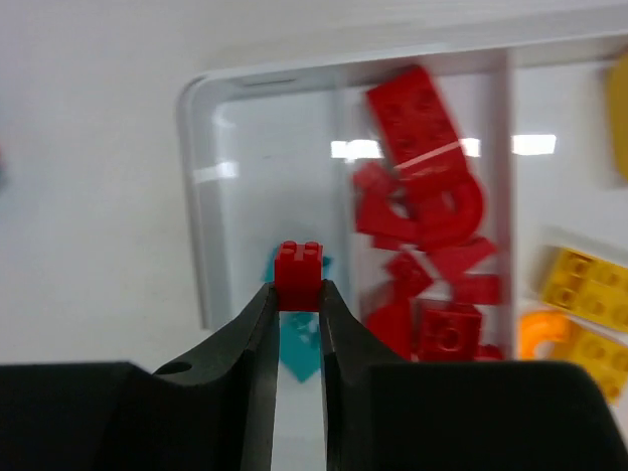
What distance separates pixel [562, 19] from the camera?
20.6 cm
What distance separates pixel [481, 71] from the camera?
21.2 cm
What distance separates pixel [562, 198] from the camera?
21.6 cm
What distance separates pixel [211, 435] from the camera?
5.5 cm
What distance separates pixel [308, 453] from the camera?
25.9 cm
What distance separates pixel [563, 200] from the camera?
21.6 cm
